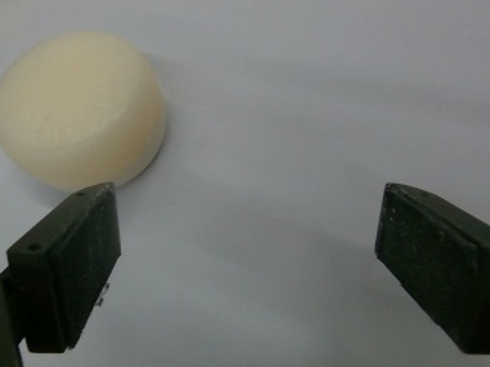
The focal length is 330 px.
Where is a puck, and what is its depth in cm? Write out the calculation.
Position in the image: (80, 109)
Endpoints: (23, 54), (141, 172)
Size in the image = √((141 − 23)² + (172 − 54)²) = 167 px
True size ≈ 6.5 cm
Distance = focal length × true size ÷ size in the image = 330 × 6.5 ÷ 167 = 12.8 cm
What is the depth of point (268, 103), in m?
0.149
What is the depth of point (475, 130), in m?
0.132
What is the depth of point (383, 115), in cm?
14.0
